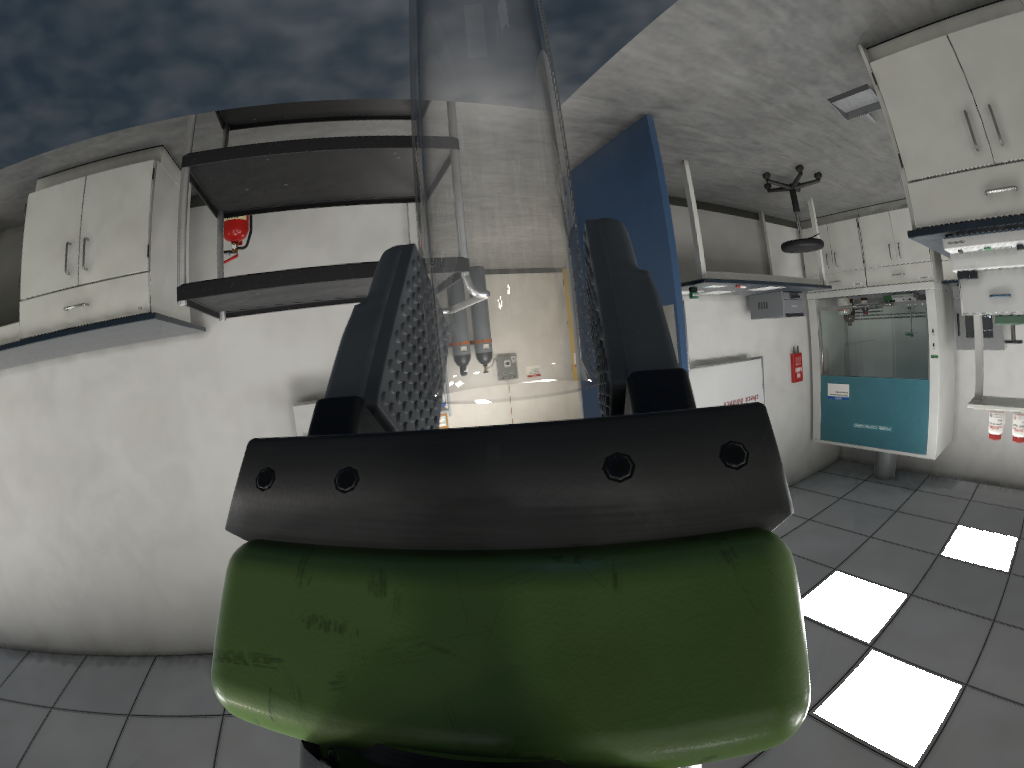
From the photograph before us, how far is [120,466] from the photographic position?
1829mm

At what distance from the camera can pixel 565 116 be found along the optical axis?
1849 millimetres

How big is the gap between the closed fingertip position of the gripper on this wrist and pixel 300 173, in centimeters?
128.8

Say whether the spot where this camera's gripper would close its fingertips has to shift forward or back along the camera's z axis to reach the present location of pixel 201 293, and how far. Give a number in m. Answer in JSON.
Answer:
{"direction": "forward", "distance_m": 0.741}

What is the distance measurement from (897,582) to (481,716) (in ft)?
10.955

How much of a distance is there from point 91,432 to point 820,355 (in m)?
5.966

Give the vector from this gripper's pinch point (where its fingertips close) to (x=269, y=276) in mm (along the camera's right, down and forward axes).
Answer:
(-573, -224, 805)

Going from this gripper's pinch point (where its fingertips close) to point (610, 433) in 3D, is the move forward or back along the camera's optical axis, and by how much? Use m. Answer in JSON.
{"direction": "back", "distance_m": 0.062}

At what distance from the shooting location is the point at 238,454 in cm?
212.1

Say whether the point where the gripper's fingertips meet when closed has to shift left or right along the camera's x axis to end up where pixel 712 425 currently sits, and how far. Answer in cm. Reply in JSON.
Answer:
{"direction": "right", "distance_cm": 3.1}

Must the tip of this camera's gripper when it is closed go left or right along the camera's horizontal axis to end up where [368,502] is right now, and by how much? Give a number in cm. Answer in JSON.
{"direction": "left", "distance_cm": 2.2}

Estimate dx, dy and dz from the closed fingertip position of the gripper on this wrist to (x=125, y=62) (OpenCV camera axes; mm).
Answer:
(-314, -232, 69)

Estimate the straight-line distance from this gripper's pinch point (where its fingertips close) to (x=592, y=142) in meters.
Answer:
2.442

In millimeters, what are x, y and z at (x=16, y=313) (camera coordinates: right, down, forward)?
(-2772, -394, 1363)

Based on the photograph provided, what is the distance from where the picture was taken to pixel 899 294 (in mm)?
2969

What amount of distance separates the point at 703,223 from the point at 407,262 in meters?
3.798

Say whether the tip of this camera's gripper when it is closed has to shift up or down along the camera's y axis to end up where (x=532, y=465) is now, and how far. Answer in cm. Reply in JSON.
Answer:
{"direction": "down", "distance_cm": 4.2}

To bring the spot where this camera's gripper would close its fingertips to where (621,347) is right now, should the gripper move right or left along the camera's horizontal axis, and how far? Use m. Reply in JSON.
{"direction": "right", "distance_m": 0.022}

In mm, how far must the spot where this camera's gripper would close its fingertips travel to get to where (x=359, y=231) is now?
2503

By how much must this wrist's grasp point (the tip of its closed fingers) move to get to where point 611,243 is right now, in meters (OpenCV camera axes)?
(0.024, -0.003, -0.027)
